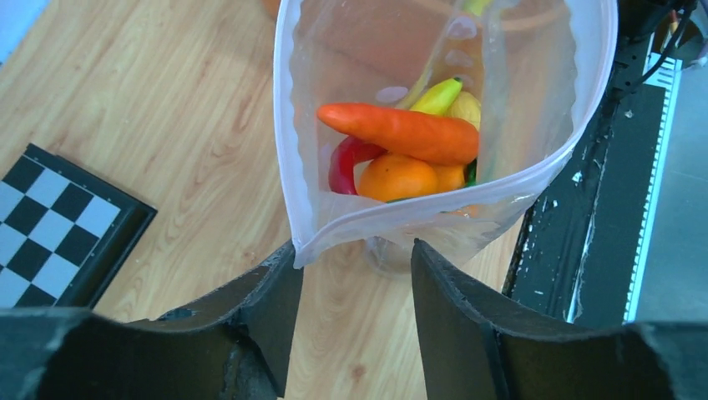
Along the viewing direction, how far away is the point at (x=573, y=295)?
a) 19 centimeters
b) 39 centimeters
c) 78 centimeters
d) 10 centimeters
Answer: b
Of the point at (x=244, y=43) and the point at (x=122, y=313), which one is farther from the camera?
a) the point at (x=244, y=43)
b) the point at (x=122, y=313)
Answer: a
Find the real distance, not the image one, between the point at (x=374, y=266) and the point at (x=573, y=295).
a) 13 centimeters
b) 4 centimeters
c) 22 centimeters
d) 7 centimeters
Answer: c
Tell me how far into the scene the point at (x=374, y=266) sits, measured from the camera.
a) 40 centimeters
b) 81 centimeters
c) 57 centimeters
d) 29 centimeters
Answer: a
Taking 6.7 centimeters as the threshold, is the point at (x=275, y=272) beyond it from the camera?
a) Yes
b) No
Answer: a
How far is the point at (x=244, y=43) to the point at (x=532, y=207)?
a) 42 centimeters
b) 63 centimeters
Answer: a
